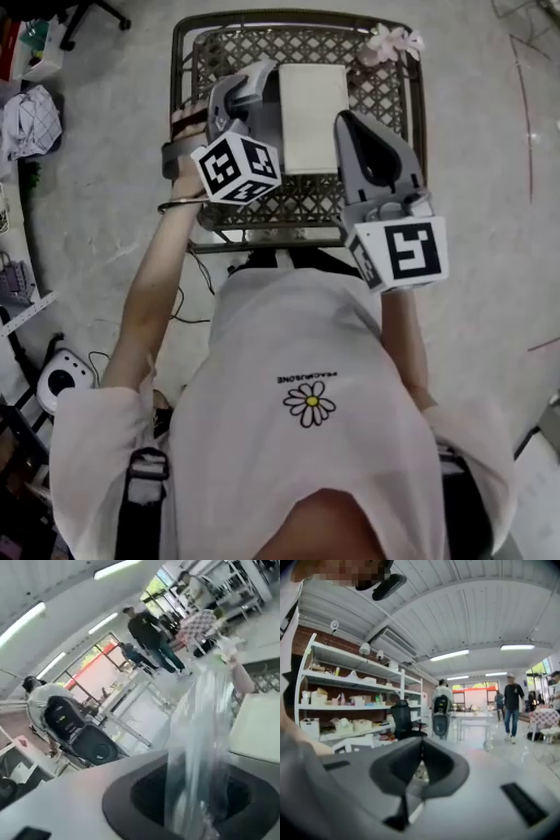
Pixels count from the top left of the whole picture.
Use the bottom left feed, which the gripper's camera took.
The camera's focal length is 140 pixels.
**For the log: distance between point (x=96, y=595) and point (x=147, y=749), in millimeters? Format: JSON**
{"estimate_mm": 3690}

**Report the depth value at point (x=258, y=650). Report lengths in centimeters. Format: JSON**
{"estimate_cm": 135.3}

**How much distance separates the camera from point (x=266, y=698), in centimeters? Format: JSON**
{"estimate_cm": 23.2}

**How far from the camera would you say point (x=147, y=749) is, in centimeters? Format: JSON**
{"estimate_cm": 216.7}

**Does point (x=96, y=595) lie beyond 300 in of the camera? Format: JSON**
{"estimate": false}

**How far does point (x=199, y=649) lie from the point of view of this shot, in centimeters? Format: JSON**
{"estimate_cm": 267.1}

